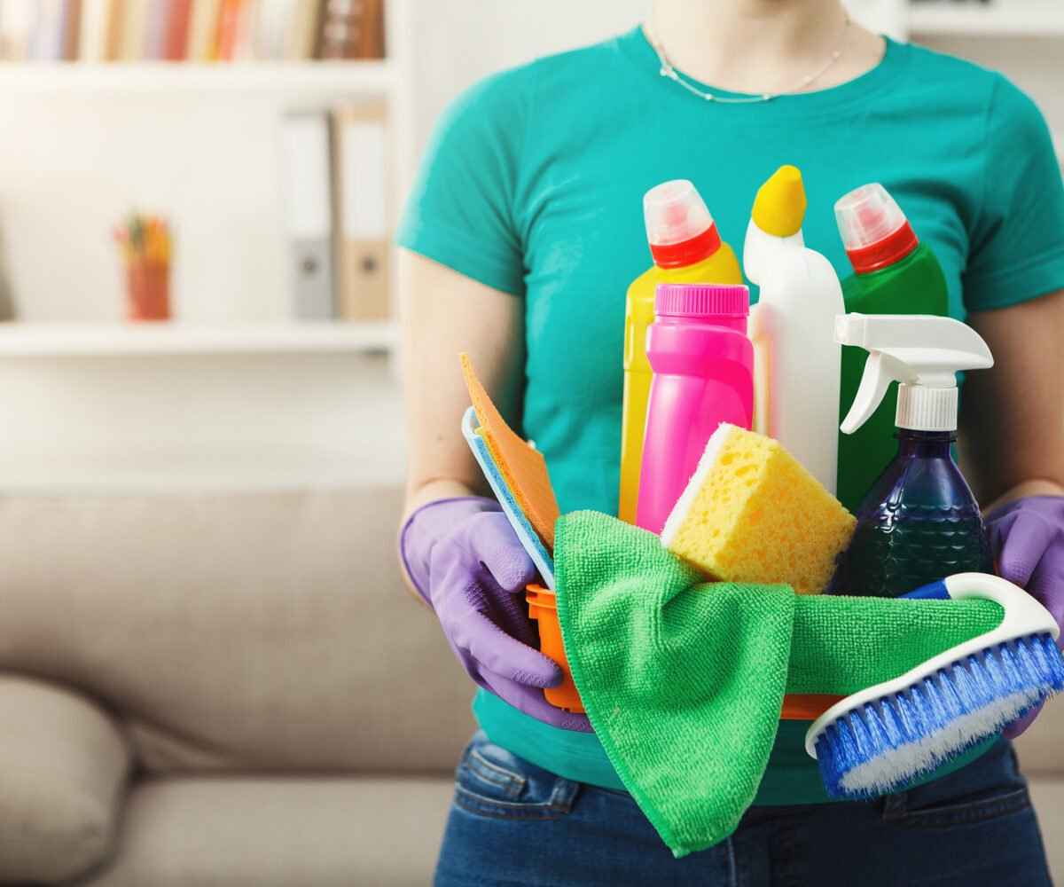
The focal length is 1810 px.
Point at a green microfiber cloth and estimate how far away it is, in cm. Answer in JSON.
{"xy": [717, 664], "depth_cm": 99.8}
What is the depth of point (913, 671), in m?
0.949
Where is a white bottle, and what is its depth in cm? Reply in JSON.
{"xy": [794, 329], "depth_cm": 103.9}
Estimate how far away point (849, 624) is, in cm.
98.1
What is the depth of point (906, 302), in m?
1.073
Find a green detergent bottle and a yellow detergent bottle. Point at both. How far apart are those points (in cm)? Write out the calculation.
Green detergent bottle: pixel (877, 294), depth: about 107.1 cm
Yellow detergent bottle: pixel (672, 262), depth: about 105.8 cm
Offset in the image plane: about 12.3 cm
Depth offset = 107.1 - 105.8 = 1.3 cm
Total distance = sqrt(offset in the image plane^2 + depth offset^2) = sqrt(12.3^2 + 1.3^2) = 12.4 cm
